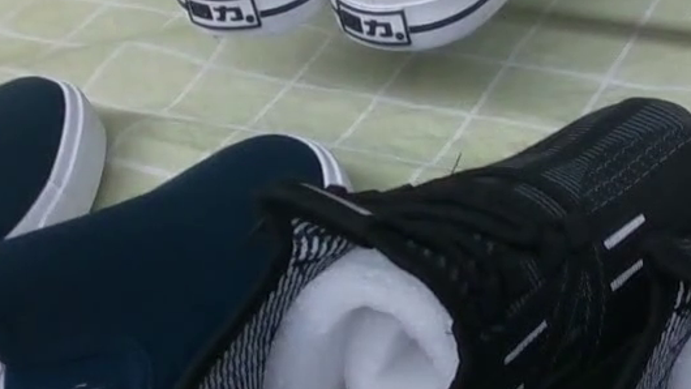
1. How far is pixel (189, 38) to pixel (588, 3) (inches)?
Measured in 3D, the distance from pixel (189, 38) to pixel (588, 3) is 8.2 inches.
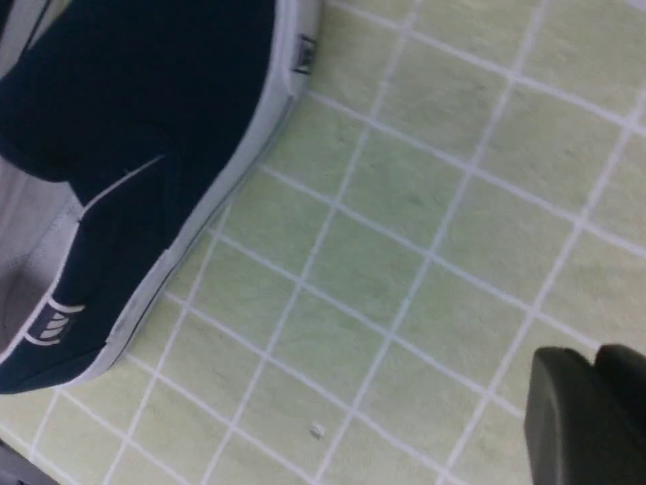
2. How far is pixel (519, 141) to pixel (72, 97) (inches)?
Measured in 3D, the distance from pixel (519, 141) to pixel (72, 97) is 7.1 inches.
